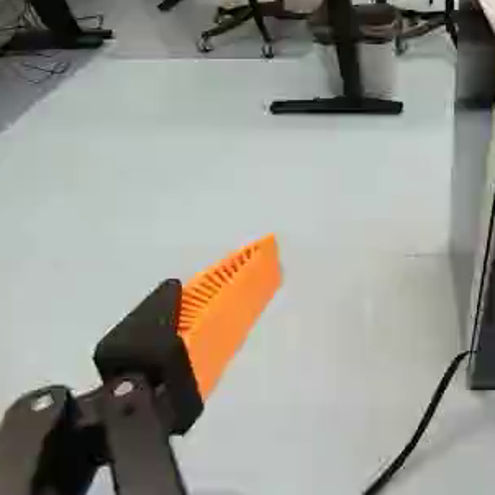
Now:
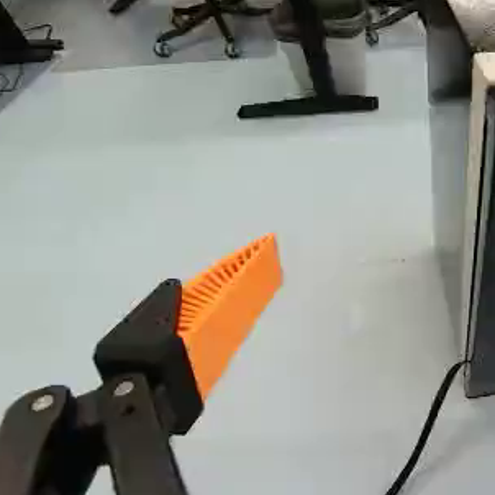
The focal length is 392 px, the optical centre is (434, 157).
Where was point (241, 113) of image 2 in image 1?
[273, 109]
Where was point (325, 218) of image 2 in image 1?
[345, 211]
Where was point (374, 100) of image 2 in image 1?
[399, 105]
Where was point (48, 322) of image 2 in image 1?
[81, 284]
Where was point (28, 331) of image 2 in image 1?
[62, 292]
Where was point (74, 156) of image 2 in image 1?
[116, 136]
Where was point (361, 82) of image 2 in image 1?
[388, 87]
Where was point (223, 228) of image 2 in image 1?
[249, 212]
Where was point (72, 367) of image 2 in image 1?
[101, 328]
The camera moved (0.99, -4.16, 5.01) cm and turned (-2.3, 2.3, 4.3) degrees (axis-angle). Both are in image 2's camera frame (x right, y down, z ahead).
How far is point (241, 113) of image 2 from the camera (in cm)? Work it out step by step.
Same point in image 1: (273, 109)
Lens distortion: small
Corrected for the turn = (273, 109) rotated by (2.3, -2.3, -4.3) degrees = (250, 105)
Parallax in x = 250 − 241 = 9 px, too small to triangulate
Depth by eye ≈ 156.5 cm
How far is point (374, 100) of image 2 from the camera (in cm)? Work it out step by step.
Same point in image 1: (399, 105)
Lens distortion: small
Corrected for the turn = (399, 105) rotated by (2.3, -2.3, -4.3) degrees = (378, 92)
Parallax in y = 92 − 100 = -8 px, too small to triangulate
Depth by eye ≈ 157.3 cm
